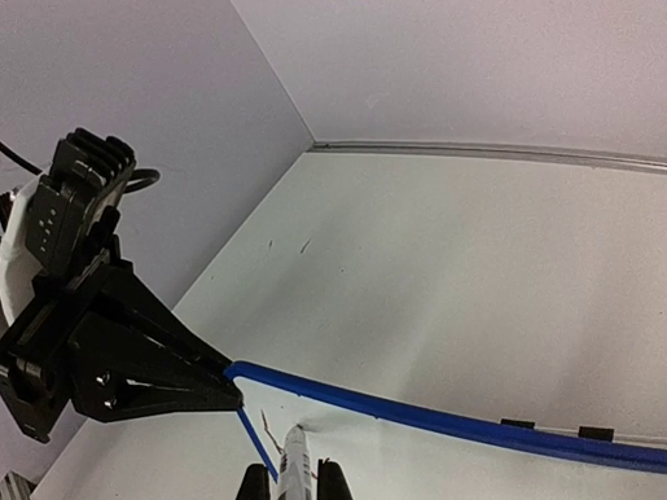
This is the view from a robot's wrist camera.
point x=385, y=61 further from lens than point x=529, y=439 yes
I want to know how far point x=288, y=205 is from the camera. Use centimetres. 66.9 centimetres or so.
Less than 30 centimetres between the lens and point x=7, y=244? yes
